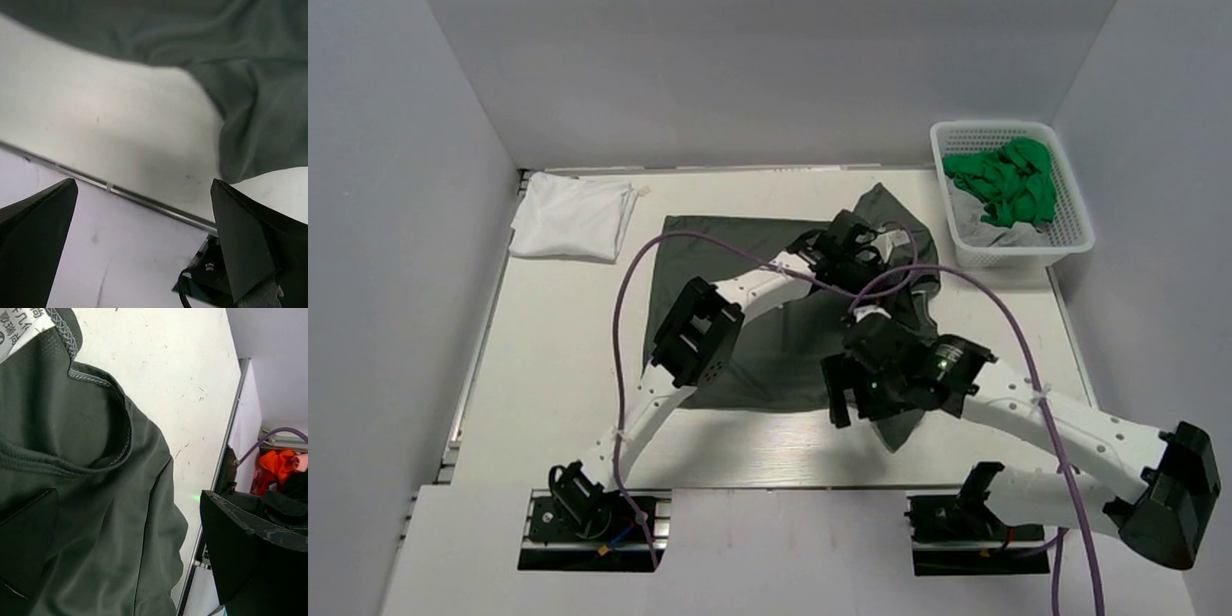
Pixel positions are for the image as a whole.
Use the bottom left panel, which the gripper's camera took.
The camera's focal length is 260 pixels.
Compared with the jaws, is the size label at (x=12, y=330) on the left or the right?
left
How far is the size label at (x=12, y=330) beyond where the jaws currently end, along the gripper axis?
34 millimetres
